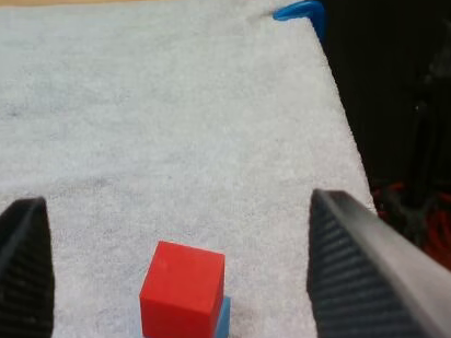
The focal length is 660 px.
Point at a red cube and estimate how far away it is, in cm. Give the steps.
Position in the image: (183, 288)
Endpoints: (143, 287), (221, 305)
Size in pixels = √((221 − 143)² + (305 − 287)²) = 80 px
Physical size ≈ 4.3 cm
Distance from the camera = focal length × physical size ÷ size in pixels = 660 × 4.3 ÷ 80 = 35.5 cm
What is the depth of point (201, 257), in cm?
37.7
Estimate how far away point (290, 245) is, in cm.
47.9
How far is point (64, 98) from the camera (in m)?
0.62
